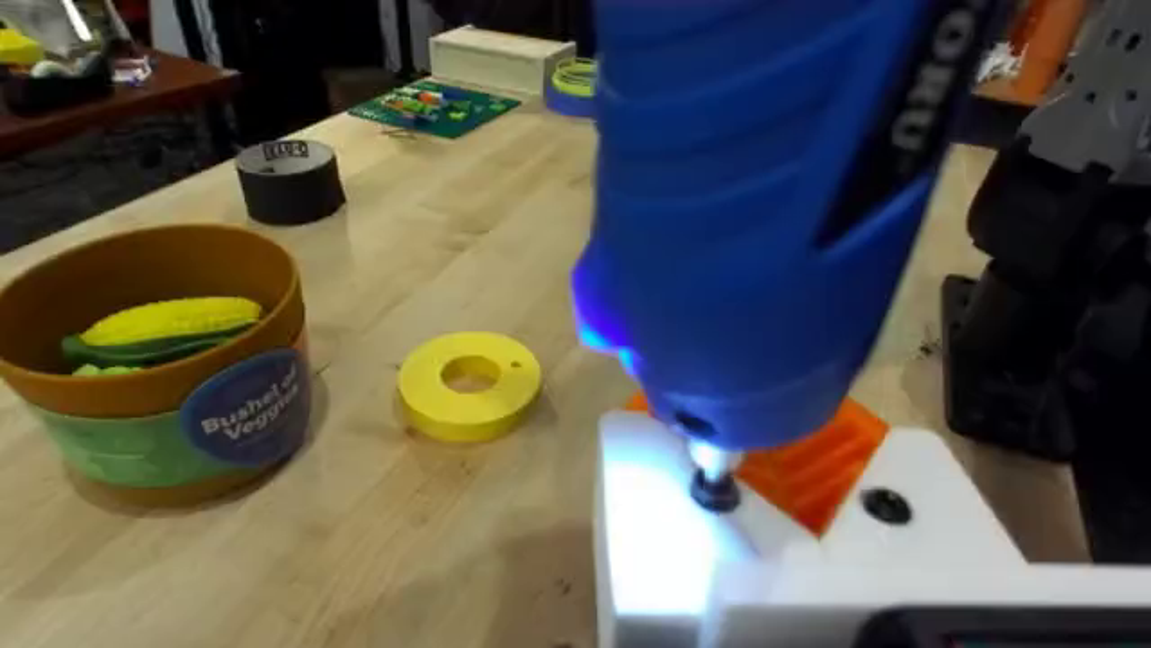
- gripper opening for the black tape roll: 8.4 centimetres
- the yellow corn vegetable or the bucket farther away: The yellow corn vegetable
